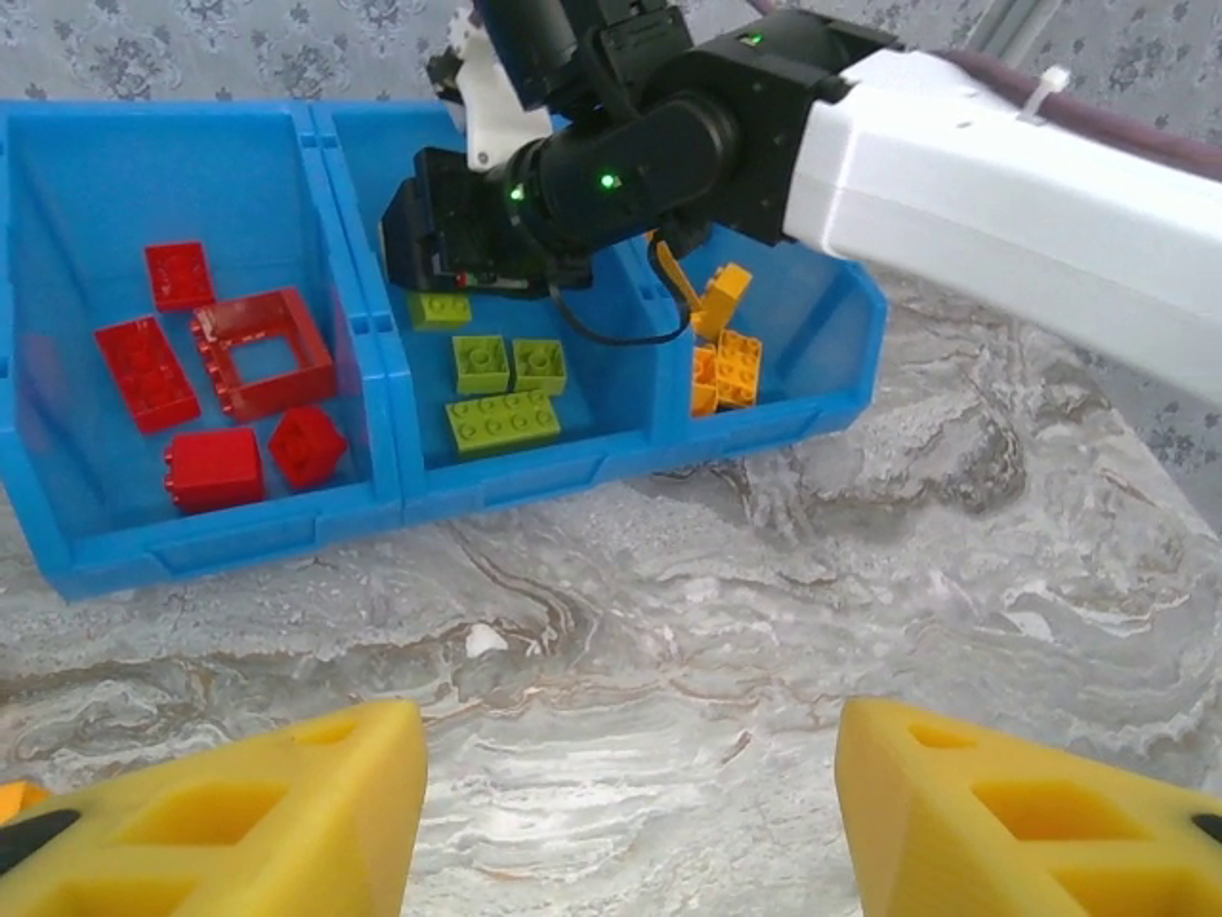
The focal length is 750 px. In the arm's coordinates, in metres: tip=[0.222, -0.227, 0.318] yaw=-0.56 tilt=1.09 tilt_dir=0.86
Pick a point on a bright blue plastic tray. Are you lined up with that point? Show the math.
Bright blue plastic tray: at (231, 537)
Going straight down, the gripper lands: below the picture
Gap right in the picture ≈ -0.122 m
Gap up in the picture ≈ 0.147 m
Picture right, in the arm's axes = (cos(yaw), sin(yaw)) = (cos(-0.56), sin(-0.56)) = (0.847, -0.531)
Picture up, in the arm's axes = (-sin(yaw), cos(yaw)) = (0.531, 0.847)
Move = gap right · picture right + gap up · picture up = -0.122 · (0.847, -0.531) + 0.147 · (0.531, 0.847) = (-0.025, 0.189) m
Goal = tip + move = (0.222, -0.227) + (-0.025, 0.189) = (0.197, -0.038) m
Distance to move = √((-0.025)² + 0.189²) = 0.191 m
Lined up (within 0.02 m)? 0.191 ≥ 0.02, so no
